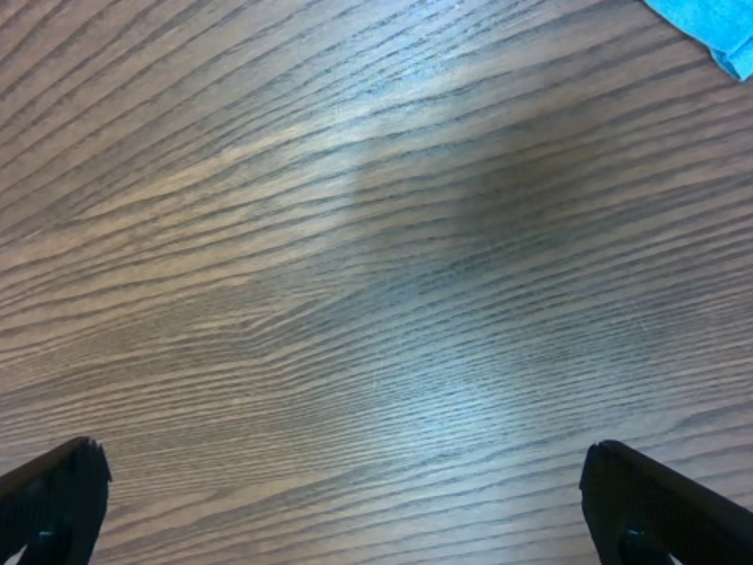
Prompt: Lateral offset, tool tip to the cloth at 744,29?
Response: Centering the tool tip on the cloth at 744,29 calls for a sideways translation of 11.9 cm right.

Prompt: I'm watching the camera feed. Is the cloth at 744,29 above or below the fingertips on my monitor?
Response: The cloth at 744,29 appears above the fingertips in the photo.

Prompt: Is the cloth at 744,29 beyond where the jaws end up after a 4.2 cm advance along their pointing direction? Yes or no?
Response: yes

